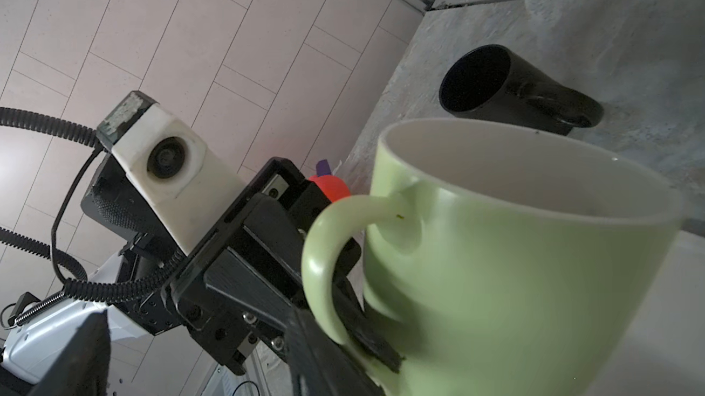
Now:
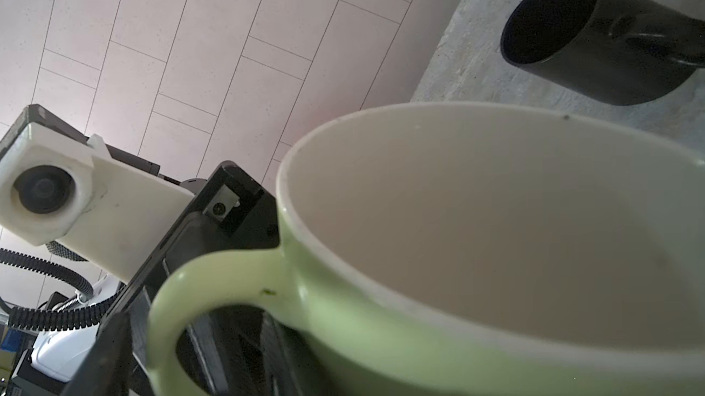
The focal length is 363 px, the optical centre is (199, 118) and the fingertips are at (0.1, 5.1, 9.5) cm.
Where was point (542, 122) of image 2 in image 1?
[524, 135]
